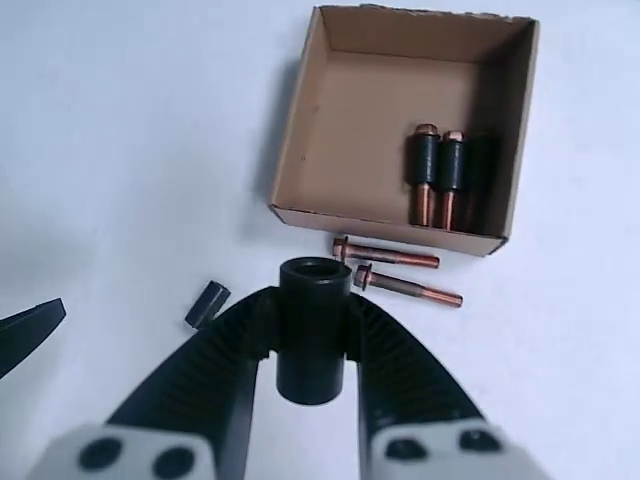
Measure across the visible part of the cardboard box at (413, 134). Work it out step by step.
Actual size ≈ 14.7 cm
Endpoints: (288, 116), (522, 151)
Size in the image = sqrt((522 - 288)^2 + (151 - 116)^2) = 237 px
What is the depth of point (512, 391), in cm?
29.2
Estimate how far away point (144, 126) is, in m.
0.38
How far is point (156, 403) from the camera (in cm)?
8.7
